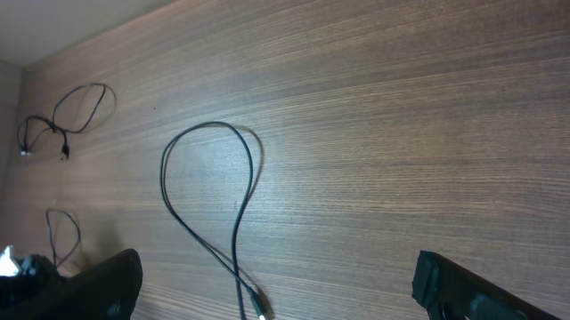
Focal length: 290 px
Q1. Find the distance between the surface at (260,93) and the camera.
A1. About 41.3 centimeters.

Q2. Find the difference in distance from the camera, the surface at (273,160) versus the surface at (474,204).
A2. About 10.7 centimeters.

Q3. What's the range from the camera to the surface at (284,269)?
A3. About 35.9 centimeters.

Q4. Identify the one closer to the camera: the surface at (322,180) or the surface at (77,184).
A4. The surface at (322,180).

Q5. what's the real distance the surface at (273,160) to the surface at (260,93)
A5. About 10.0 centimeters.

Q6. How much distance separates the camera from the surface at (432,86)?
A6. About 31.2 centimeters.

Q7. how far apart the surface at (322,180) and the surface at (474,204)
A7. About 15.7 centimeters.

